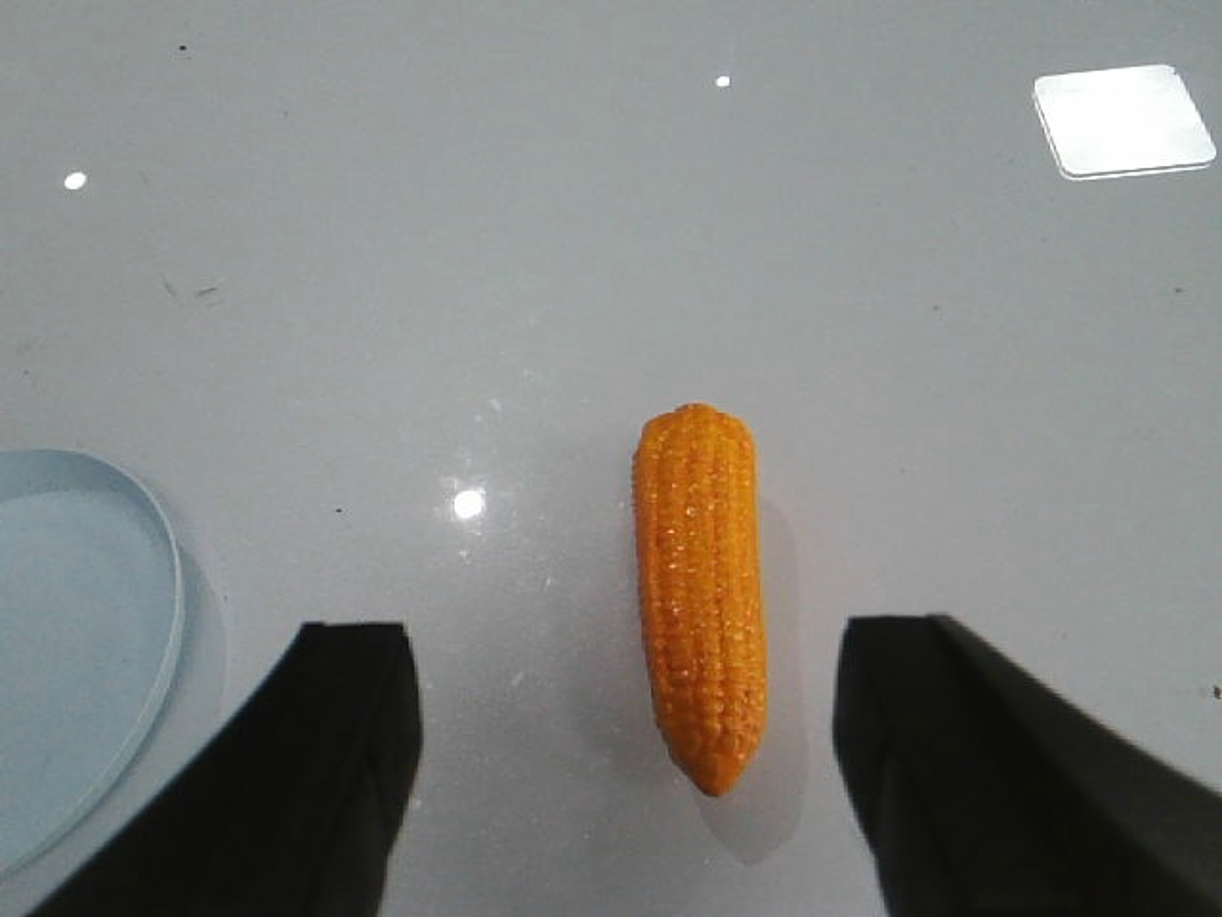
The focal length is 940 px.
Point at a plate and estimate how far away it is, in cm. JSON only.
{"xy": [90, 574], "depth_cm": 39.4}
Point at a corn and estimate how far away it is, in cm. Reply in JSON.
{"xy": [694, 469], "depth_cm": 33.5}
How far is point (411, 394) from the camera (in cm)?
42.7
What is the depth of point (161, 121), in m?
0.563
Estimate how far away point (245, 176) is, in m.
0.525
